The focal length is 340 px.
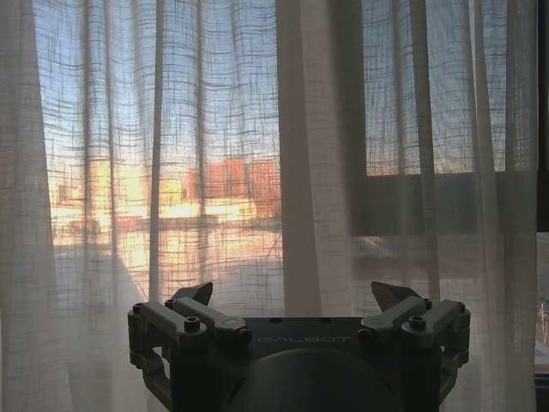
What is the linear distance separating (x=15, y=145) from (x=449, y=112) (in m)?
1.934

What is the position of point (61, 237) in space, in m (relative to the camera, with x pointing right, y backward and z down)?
(-1.003, -1.567, 0.126)

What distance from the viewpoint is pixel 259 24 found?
1550 millimetres

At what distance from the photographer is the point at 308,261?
60.63 inches

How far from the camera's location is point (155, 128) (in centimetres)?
154.5

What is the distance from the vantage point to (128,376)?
1587 millimetres

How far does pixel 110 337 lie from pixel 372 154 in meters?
1.481

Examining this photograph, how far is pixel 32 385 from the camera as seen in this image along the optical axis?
4.809ft

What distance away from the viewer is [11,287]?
1480 mm

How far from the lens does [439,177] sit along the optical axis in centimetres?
141.7

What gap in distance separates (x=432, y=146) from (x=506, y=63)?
0.464m

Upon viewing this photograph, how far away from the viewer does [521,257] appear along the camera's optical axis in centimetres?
136.1

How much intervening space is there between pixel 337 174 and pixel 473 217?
0.596 meters

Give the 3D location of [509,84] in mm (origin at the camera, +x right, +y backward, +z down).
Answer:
(979, -1400, -528)

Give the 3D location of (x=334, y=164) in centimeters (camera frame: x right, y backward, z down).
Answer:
(26.7, -152.3, -20.7)

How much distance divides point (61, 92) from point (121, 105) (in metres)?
0.265

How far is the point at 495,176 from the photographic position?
4.566ft

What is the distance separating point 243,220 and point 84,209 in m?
0.761
